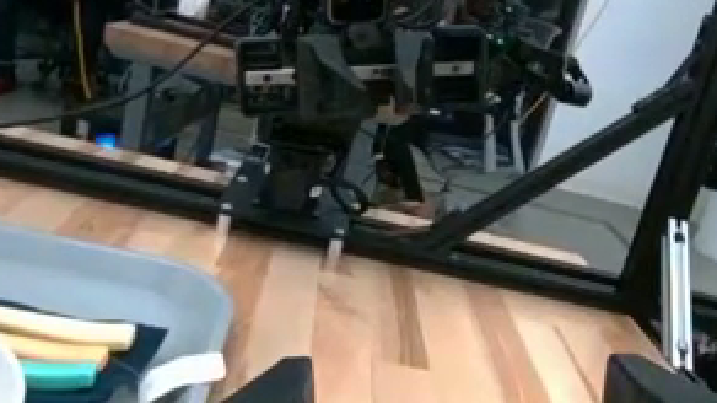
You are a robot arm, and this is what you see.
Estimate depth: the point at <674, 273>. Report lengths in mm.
About 733 mm.
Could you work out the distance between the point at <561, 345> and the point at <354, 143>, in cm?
About 26.4 cm.
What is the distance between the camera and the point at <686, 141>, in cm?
About 74.0 cm.
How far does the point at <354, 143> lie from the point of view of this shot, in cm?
About 75.4 cm.
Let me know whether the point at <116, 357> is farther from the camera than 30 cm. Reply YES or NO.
YES.
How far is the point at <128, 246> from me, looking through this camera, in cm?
About 65.6 cm.
